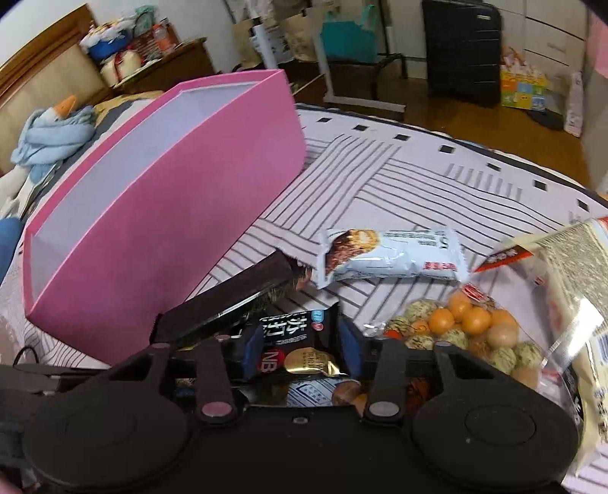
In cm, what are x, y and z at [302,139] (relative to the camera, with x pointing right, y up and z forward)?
(0.3, 12.7, 27.0)

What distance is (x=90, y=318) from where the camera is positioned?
16.3cm

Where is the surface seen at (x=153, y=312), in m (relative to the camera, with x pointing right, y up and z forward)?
(-0.121, -0.039, 0.210)

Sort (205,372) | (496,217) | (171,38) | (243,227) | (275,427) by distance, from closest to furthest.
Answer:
(275,427) → (205,372) → (496,217) → (243,227) → (171,38)

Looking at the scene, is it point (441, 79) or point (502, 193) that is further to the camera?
point (441, 79)

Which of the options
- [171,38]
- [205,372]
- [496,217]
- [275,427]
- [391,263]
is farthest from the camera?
[171,38]

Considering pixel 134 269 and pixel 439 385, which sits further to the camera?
pixel 134 269

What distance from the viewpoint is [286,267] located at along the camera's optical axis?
0.17 metres

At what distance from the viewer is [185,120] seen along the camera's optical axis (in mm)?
348

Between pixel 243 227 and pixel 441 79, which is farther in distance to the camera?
pixel 441 79

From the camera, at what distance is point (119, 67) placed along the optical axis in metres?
0.85

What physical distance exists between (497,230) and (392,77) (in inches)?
59.60

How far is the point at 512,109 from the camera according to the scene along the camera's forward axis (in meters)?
0.94

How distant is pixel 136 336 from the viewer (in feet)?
0.67

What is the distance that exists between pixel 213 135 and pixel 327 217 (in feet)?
0.38

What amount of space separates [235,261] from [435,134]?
26.9 centimetres

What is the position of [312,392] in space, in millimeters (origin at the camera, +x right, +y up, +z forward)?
(6, -62, 128)

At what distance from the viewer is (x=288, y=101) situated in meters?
0.23

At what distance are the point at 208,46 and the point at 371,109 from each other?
1.11m

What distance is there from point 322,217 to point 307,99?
1.05 meters

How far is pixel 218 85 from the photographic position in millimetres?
277

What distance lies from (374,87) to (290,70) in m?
0.63

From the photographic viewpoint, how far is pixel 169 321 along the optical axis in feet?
0.58
